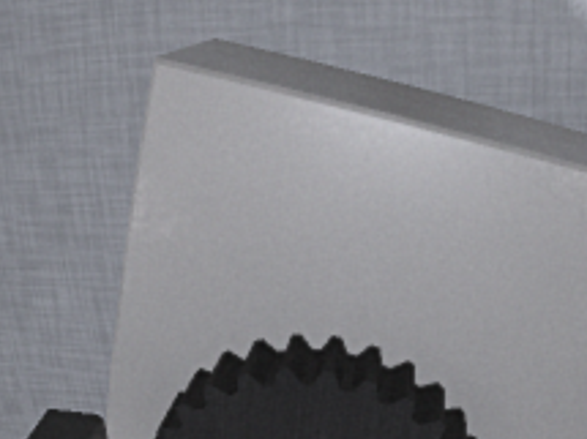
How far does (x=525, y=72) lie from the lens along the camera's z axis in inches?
4.97

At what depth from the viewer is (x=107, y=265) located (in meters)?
0.15

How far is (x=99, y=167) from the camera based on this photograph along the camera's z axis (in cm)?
14.6

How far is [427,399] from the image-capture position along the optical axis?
0.350 ft

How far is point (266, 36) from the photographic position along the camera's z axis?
0.433 feet

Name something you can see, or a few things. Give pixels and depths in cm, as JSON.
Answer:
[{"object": "box", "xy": [449, 290], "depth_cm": 10.5}]

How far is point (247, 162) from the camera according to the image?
10.4 cm

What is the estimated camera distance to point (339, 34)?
5.11 inches
